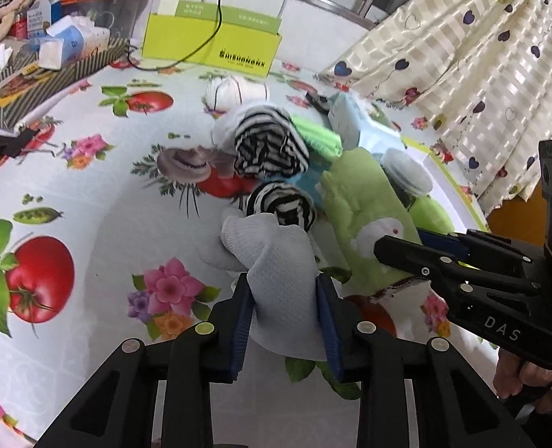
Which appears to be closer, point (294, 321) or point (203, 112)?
point (294, 321)

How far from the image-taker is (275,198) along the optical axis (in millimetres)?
165

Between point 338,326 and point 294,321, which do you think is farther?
point 294,321

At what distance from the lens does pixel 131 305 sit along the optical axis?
13.1 cm

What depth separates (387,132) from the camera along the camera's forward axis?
297 millimetres

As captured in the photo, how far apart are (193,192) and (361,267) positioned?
0.147 metres

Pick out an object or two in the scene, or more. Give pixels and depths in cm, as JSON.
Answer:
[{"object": "green sock", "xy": [364, 205], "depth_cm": 17.4}, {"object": "pale grey sock", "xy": [279, 269], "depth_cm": 11.0}]

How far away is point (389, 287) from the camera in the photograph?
15.4cm

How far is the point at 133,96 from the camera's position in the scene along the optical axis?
268 millimetres

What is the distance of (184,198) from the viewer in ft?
0.644

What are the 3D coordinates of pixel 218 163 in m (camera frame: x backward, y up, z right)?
(-0.237, 0.060, -0.057)

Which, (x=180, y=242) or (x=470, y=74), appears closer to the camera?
(x=180, y=242)

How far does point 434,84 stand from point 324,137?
0.625m

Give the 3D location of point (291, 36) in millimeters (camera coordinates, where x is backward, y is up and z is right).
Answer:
(-522, 498, 39)

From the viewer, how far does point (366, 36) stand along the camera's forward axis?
0.496 m

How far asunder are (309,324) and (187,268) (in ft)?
0.310

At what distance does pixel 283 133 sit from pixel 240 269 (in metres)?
0.112

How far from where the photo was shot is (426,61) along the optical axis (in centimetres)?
48.0
